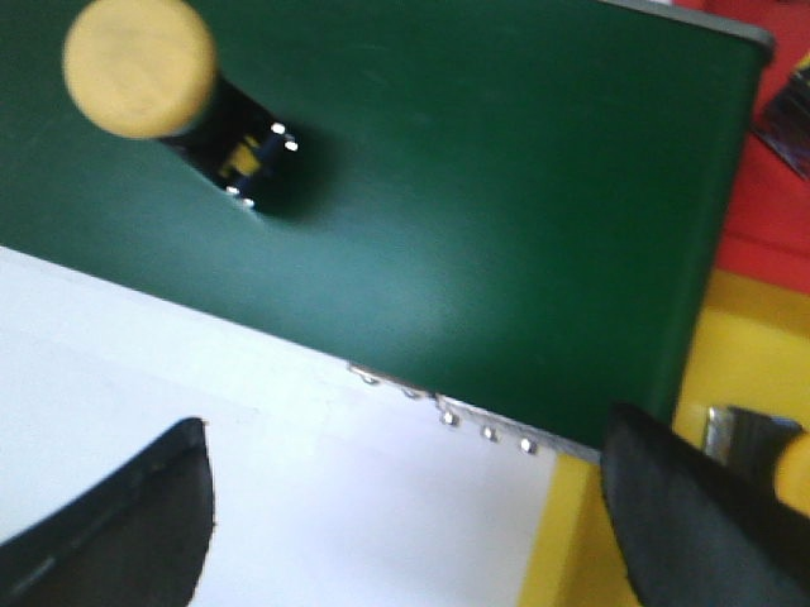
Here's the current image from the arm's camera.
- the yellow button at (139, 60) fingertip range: 105 millimeters
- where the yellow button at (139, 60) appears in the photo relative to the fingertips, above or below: above
